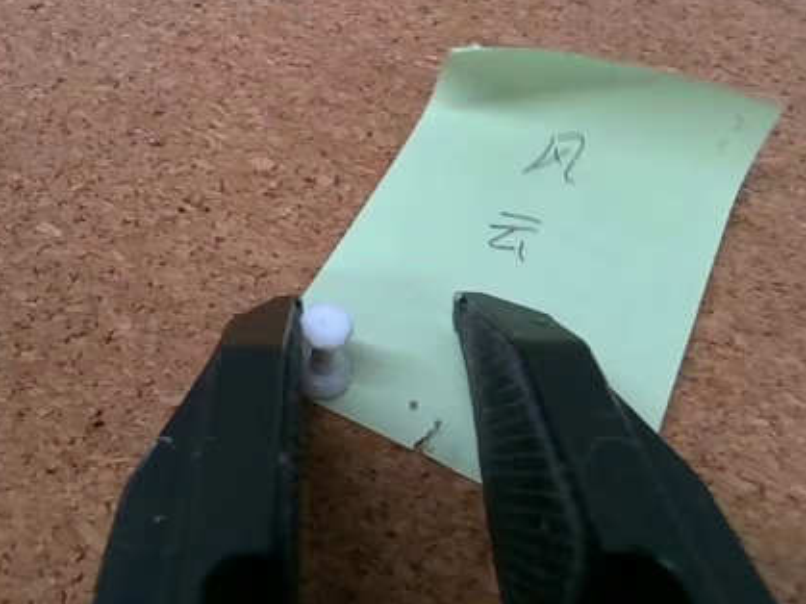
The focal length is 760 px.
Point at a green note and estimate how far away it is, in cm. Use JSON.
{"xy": [558, 183], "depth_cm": 12.2}
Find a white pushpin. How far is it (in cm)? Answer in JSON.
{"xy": [324, 324], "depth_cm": 9.3}
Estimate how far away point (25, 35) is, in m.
0.15
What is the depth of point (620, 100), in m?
0.13
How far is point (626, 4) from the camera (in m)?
0.15
